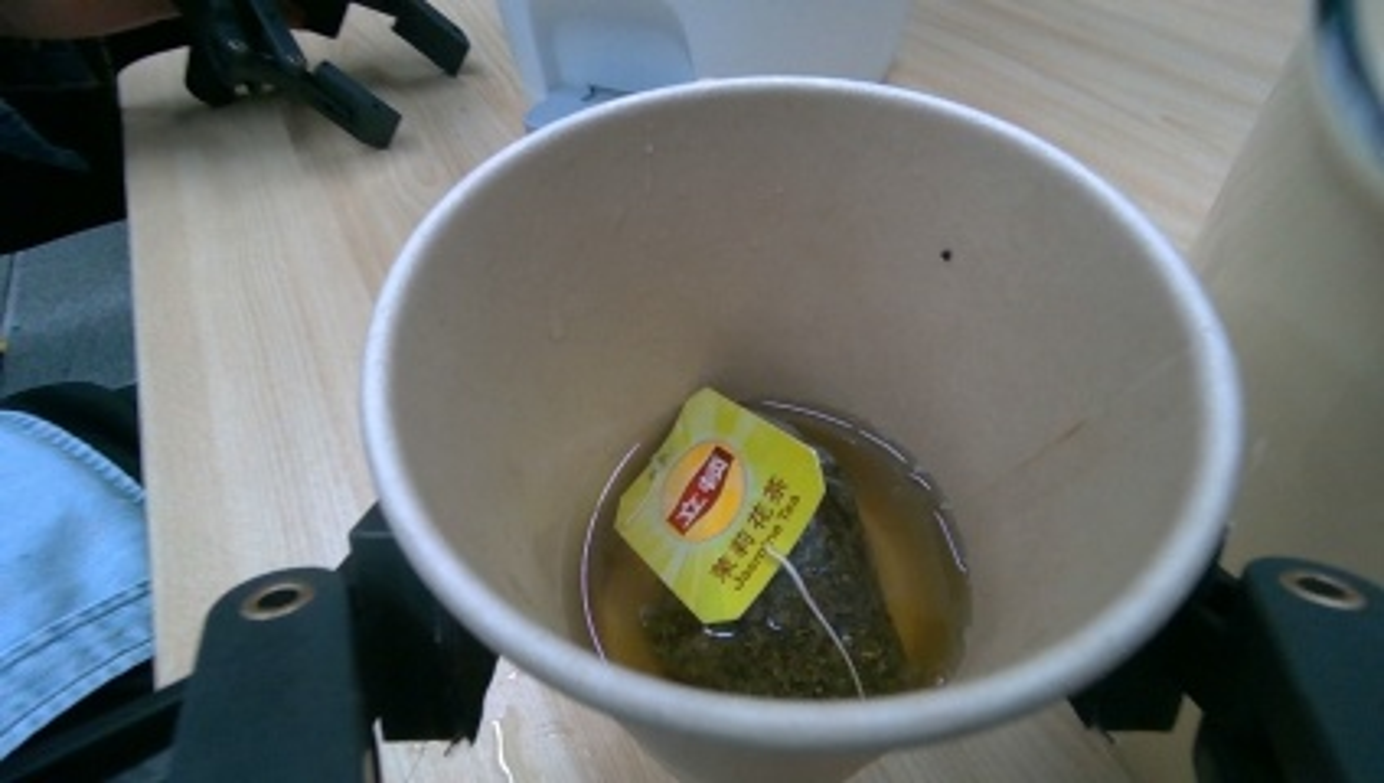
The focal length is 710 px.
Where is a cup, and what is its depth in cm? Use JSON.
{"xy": [820, 243], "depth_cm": 11.2}
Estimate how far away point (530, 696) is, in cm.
16.6
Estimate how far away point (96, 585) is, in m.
0.216
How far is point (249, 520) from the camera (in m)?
0.207
